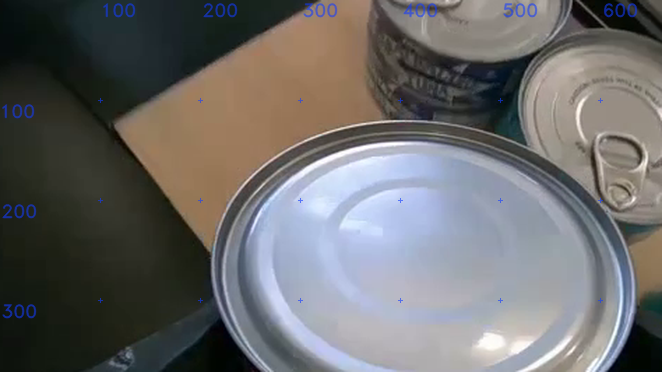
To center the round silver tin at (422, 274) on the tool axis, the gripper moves zero centimetres to the left and two centimetres up.
